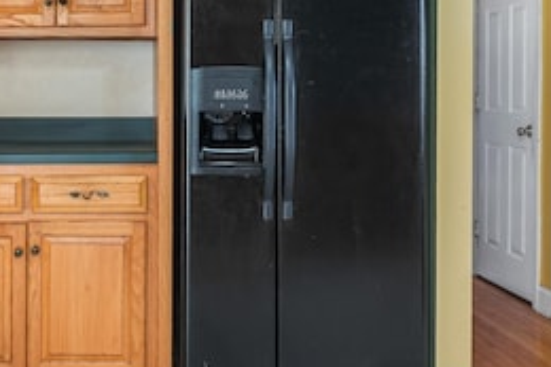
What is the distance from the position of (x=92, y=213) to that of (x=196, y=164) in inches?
16.7

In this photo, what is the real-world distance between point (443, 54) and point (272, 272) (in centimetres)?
99

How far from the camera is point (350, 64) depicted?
2.76 metres

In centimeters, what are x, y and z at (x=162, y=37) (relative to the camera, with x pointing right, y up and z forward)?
(-40, 52, 273)

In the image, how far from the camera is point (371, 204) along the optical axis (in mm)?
2828

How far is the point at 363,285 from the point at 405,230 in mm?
240

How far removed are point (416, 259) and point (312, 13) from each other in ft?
3.02

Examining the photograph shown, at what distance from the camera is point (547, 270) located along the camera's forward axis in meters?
4.33

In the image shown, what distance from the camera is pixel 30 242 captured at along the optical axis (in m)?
2.72

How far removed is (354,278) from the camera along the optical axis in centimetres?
284

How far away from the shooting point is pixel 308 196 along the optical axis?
2775 millimetres

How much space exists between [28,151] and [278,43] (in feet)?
3.21

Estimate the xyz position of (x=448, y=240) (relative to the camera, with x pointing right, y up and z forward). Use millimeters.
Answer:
(589, -190, 2971)

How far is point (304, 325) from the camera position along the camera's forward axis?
2.82m

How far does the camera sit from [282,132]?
2.73m

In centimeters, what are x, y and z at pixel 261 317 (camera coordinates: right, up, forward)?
(-6, -45, 280)

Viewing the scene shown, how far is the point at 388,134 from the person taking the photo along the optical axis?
2.82 meters

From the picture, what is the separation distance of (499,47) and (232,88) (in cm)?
251
